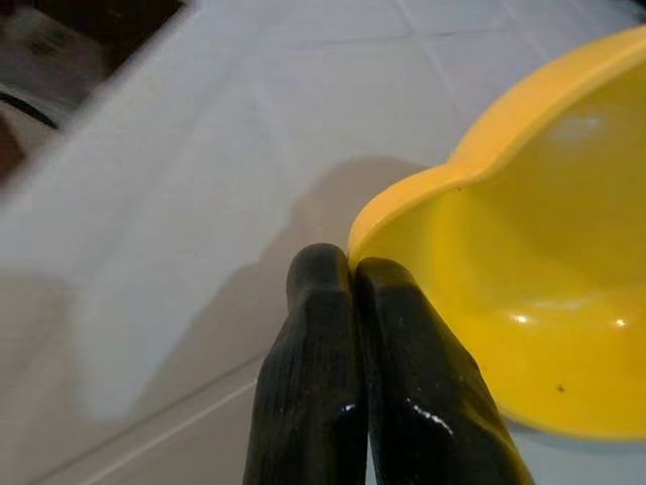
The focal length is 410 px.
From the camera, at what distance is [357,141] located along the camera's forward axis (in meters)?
0.17

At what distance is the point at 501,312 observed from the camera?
14.8 centimetres

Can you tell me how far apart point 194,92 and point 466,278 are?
116mm

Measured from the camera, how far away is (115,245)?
11.1 cm

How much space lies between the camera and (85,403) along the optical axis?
94 mm

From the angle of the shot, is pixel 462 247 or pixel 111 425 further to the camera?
pixel 462 247

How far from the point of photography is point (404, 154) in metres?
0.17

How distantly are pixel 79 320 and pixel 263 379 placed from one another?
6.4 cm

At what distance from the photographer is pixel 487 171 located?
3.27 inches

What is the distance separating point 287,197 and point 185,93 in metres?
0.05

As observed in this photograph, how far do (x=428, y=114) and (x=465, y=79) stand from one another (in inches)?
1.80

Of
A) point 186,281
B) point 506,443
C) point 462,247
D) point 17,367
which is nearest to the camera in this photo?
point 506,443

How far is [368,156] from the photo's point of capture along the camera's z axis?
6.44 inches

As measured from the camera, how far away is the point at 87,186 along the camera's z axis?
0.12 m

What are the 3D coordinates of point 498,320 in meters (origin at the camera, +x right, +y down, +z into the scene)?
(0.061, 0.028, 0.147)

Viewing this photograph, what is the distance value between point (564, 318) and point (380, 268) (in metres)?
0.10

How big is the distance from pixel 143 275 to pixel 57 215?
0.091ft

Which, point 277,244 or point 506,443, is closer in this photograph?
point 506,443

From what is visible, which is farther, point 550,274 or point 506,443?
point 550,274

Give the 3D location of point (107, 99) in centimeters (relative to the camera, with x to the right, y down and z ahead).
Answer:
(-7.1, -4.6, 13.1)

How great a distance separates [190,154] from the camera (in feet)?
0.44

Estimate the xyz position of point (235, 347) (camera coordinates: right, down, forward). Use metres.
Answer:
(-0.025, 0.029, 0.112)

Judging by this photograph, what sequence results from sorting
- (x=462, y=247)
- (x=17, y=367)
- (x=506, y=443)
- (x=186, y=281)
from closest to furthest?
(x=506, y=443) < (x=17, y=367) < (x=186, y=281) < (x=462, y=247)
